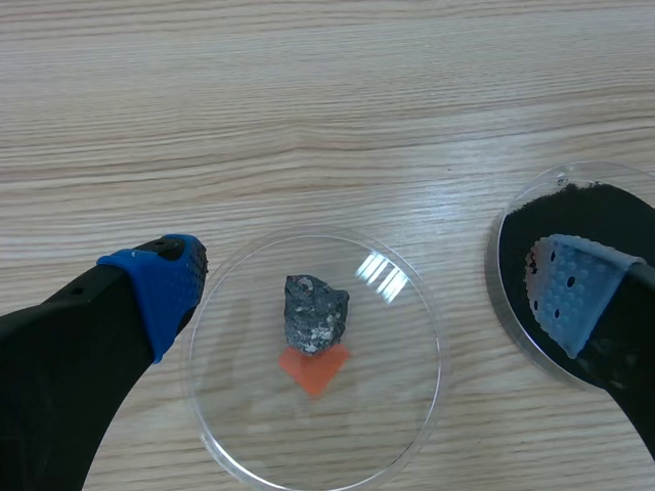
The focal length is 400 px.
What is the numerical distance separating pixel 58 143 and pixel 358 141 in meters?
0.131

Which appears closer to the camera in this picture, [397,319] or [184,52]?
[397,319]

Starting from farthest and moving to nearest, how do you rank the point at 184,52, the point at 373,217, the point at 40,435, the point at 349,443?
the point at 184,52 → the point at 373,217 → the point at 349,443 → the point at 40,435

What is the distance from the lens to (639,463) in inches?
5.50

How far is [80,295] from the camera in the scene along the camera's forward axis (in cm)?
7.4

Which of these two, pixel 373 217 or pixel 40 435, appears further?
pixel 373 217

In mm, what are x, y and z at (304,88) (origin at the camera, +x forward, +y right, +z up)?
(185, -12, 76)

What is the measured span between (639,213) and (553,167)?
0.128 ft

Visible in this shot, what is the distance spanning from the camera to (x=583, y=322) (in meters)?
0.088

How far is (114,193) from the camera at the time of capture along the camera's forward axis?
167 mm

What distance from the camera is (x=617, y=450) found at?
141 mm

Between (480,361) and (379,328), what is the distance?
1.55 inches

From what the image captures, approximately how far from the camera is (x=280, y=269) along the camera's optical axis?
0.159 m

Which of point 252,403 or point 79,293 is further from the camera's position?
point 252,403

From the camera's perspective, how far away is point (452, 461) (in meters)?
0.139

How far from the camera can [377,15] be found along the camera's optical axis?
19.9 cm

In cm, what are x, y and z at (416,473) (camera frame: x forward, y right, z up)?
(13.7, 2.9, -7.6)

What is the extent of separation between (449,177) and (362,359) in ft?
0.280

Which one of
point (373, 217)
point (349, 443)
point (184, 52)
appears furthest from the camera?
point (184, 52)

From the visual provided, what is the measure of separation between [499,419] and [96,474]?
141 millimetres

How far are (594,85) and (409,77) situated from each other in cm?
8.8

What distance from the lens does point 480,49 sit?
0.639ft

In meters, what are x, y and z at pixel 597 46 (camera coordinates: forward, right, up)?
(0.197, 0.132, 0.102)
